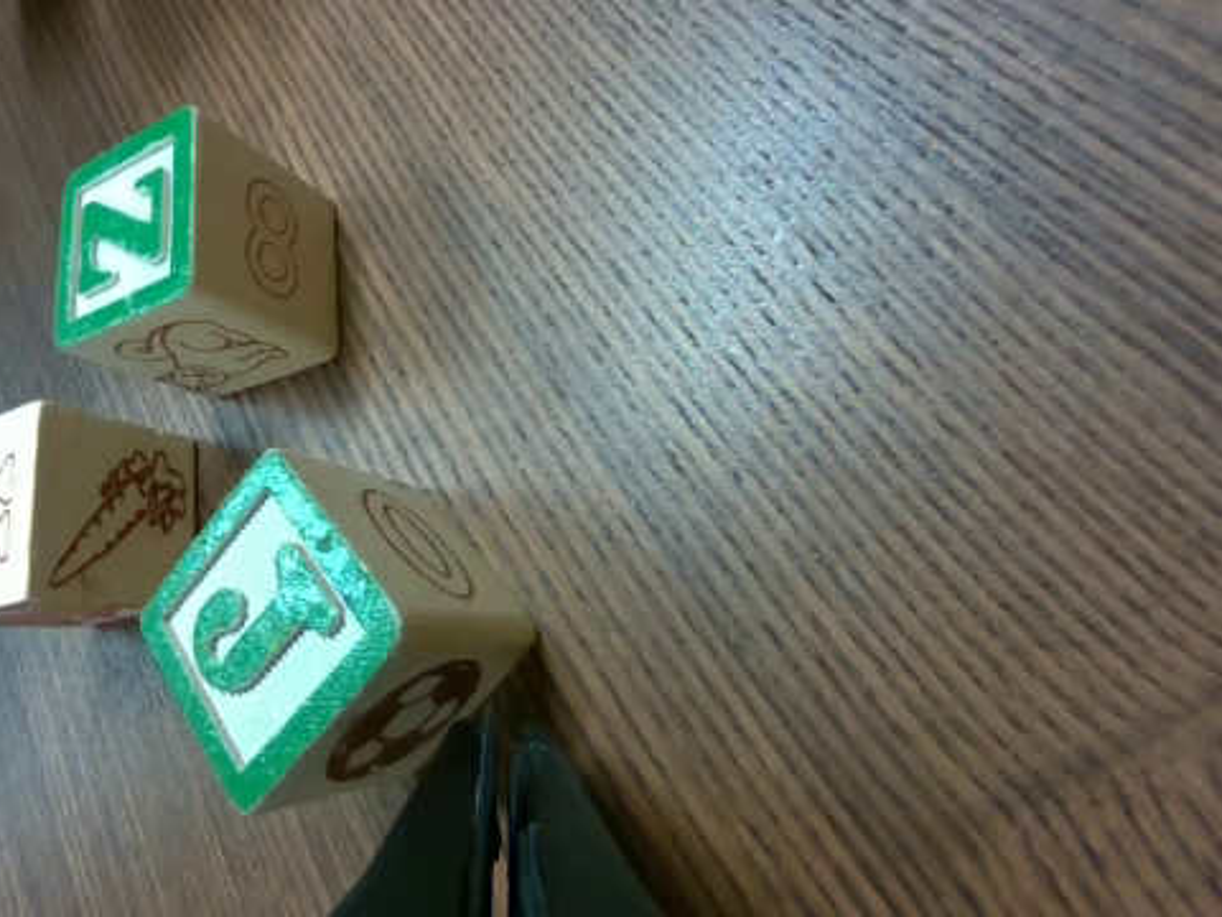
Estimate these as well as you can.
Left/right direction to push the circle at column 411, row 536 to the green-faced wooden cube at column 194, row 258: left.
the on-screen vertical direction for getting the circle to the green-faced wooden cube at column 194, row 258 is up
